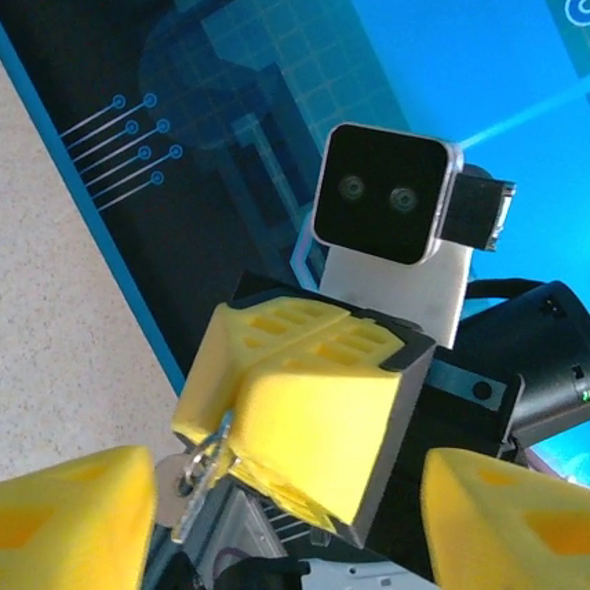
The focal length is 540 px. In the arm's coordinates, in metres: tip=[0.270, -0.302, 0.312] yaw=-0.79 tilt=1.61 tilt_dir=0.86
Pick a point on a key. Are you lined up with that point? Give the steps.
Key: at (196, 477)
Spot straight below the gripper: left of the image
Error right in the image: about 0.001 m
Error up in the image: about 0.012 m
Image right, in the arm's axes = (cos(yaw), sin(yaw)) = (cos(-0.79), sin(-0.79)) = (0.704, -0.710)
Image up, in the arm's axes = (-sin(yaw), cos(yaw)) = (0.710, 0.704)
Move = error right * image right + error up * image up = 0.001 * (0.704, -0.710) + 0.012 * (0.710, 0.704) = (0.009, 0.008) m
Goal = tip + move = (0.270, -0.302) + (0.009, 0.008) = (0.279, -0.294) m
Length of the move = sqrt(0.009^2 + 0.008^2) = 0.012 m
Lined up (within 0.02 m)? 0.012 < 0.02, so yes
